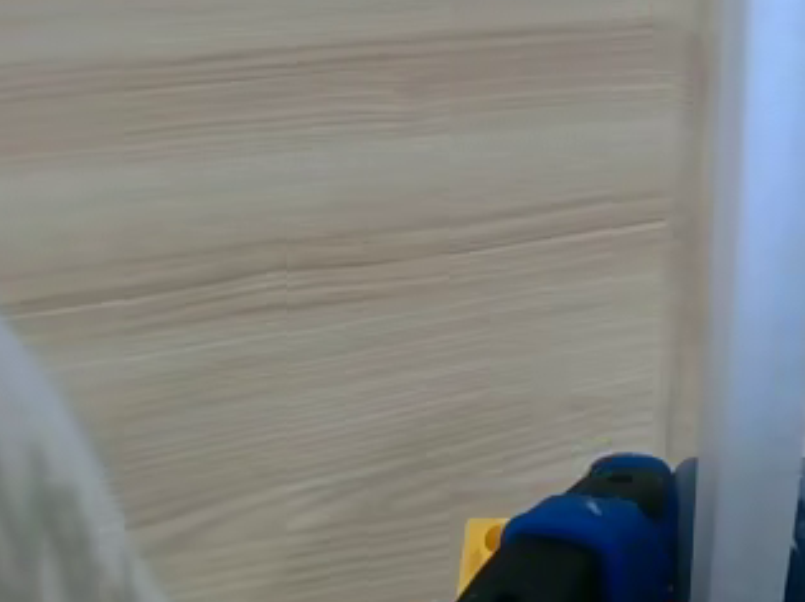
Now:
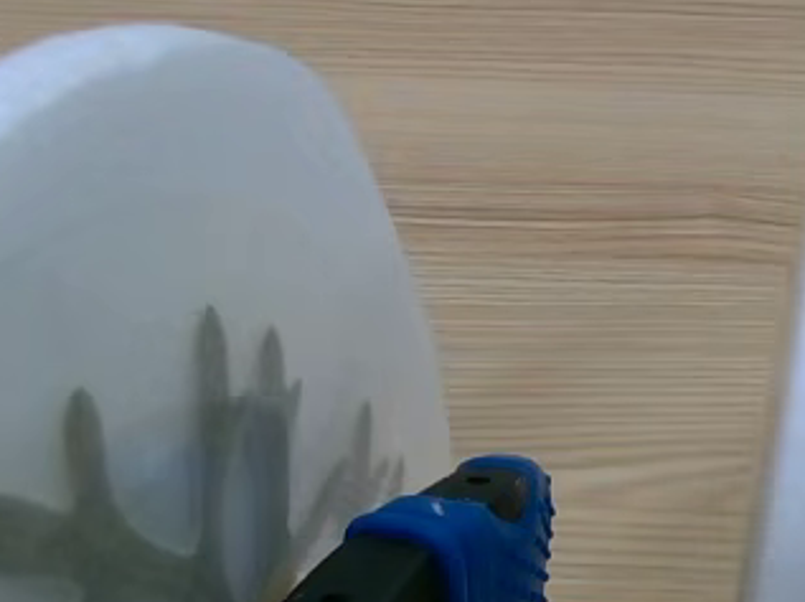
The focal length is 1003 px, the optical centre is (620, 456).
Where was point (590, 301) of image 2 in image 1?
[164, 367]
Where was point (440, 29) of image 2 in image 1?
[0, 124]
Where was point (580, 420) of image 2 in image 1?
[160, 477]
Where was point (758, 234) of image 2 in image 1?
[318, 280]
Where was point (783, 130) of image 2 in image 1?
[341, 179]
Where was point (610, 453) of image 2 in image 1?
[189, 501]
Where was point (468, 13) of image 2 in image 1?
[29, 105]
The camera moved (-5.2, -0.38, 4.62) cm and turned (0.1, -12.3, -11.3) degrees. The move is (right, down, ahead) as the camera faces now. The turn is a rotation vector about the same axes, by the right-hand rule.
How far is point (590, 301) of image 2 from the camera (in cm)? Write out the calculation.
In image 1: (164, 367)
Lens distortion: small
With the camera's turn undone = (164, 367) rotated by (-0.1, 12.3, 11.3) degrees = (427, 313)
Disparity in x = 427 - 590 = -163 px
Pixels from centre = 427 - 620 = -193 px
Depth = (focal length · move right - pixels from centre · move ahead) / disparity = (1003 · (-5.2) - (-193) · 4.62) / (-163) = (-5215.6 - (-891.66)) / (-163) = -4323.94 / (-163) = 26.5 cm
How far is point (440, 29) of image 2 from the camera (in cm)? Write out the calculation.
In image 1: (0, 124)
Lens distortion: too large to triangulate
Depth by eye ≈ 34.4 cm
